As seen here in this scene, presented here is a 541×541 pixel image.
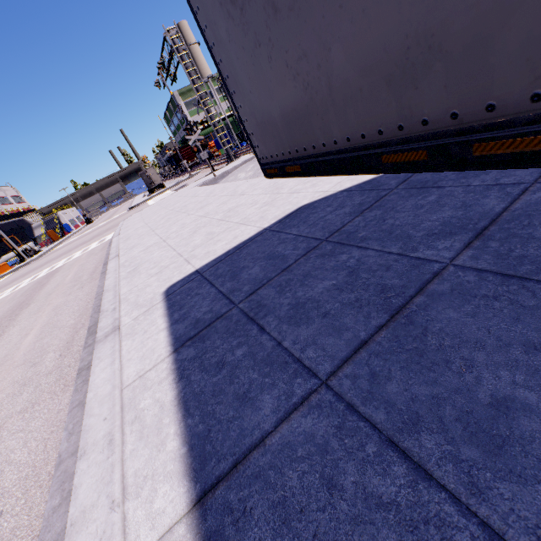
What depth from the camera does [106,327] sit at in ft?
12.1

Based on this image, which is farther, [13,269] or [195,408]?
[13,269]

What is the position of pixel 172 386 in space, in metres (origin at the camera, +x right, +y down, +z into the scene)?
(-0.78, 0.91, 2.13)

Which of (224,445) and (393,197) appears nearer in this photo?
(224,445)

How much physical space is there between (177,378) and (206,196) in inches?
382

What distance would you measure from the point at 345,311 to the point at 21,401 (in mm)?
4430

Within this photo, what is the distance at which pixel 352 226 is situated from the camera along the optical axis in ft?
10.1

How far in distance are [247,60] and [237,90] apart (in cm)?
41

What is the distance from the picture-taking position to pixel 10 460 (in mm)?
2674

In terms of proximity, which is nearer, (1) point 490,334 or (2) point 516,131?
(2) point 516,131

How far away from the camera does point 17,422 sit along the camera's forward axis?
3.22m

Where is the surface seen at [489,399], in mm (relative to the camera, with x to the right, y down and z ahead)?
(946, 556, 1166)

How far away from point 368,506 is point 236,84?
2851mm

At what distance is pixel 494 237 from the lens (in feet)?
6.46

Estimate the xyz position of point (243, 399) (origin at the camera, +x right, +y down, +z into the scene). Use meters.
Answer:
(-0.17, 0.82, 1.73)

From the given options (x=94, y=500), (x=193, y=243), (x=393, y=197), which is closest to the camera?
(x=94, y=500)

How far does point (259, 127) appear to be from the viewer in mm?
2340

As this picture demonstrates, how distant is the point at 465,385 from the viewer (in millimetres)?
1253

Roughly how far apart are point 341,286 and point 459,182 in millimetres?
1884

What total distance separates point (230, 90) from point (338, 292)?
2036 mm

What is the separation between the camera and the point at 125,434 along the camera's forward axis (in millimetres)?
1921

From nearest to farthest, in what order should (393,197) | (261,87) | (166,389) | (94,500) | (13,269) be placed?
(94,500) → (261,87) → (166,389) → (393,197) → (13,269)

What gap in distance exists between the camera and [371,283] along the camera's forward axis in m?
2.13
